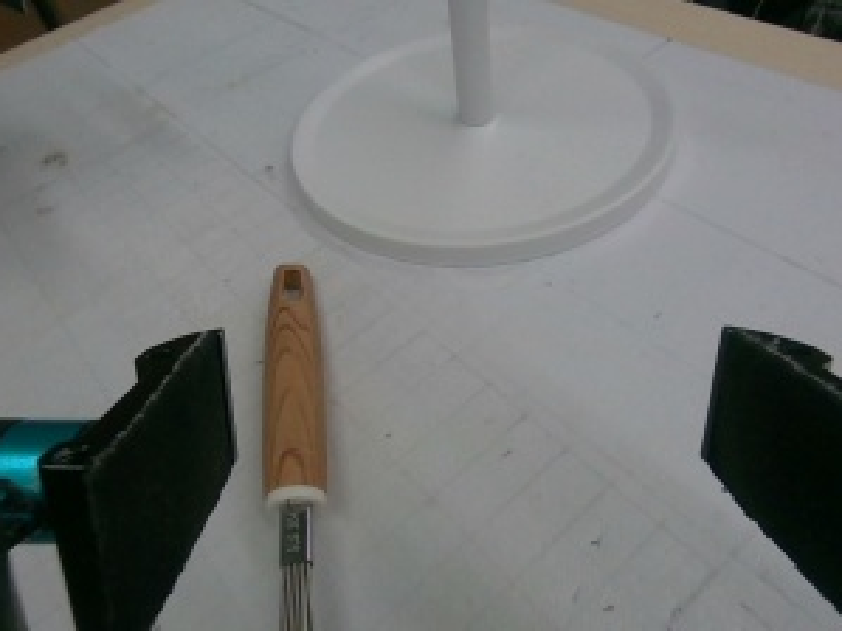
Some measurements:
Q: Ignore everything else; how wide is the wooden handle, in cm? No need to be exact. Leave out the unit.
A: 2
